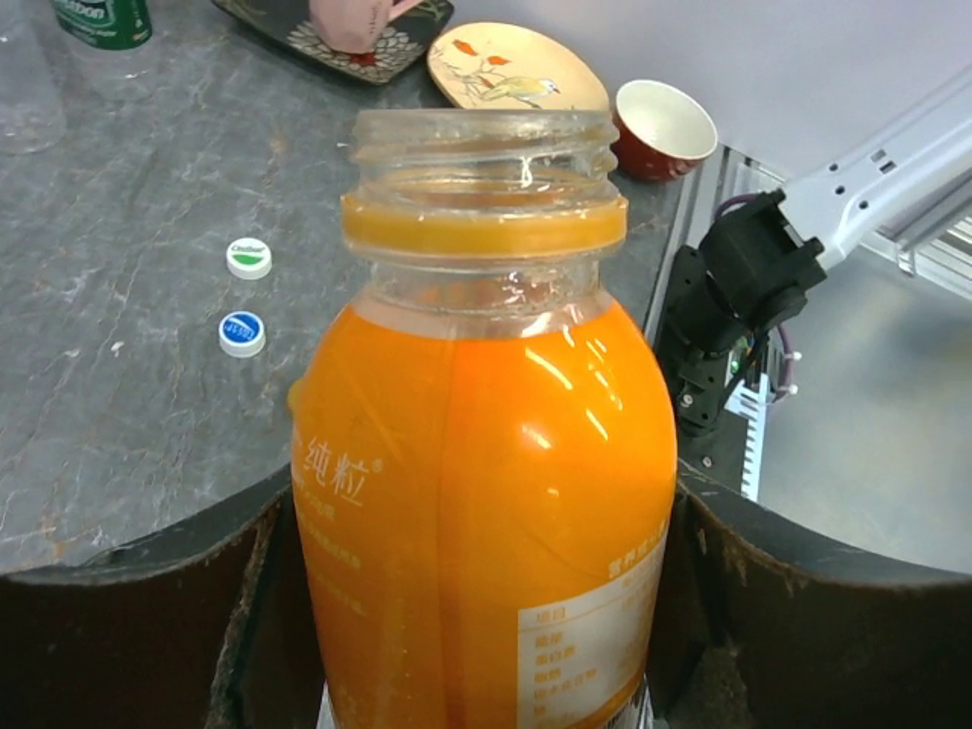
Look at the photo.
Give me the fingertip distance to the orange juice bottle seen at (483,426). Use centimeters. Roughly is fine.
8 centimeters
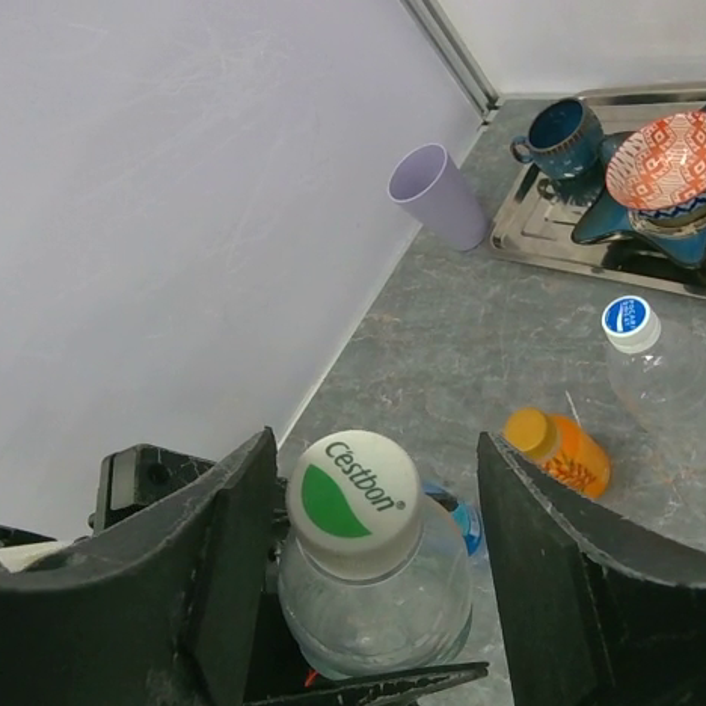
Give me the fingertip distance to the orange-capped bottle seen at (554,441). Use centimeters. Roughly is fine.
35 centimeters
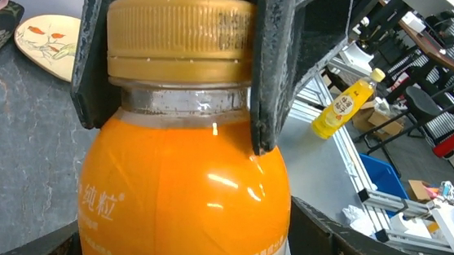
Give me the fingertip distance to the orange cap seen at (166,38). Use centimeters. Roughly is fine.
9 centimeters
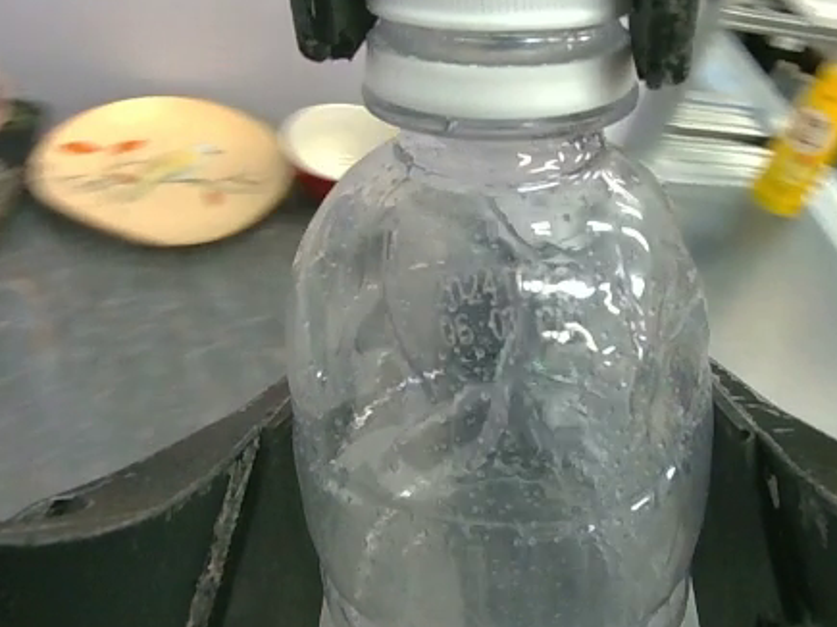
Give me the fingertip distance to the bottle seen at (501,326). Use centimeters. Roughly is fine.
6 centimeters
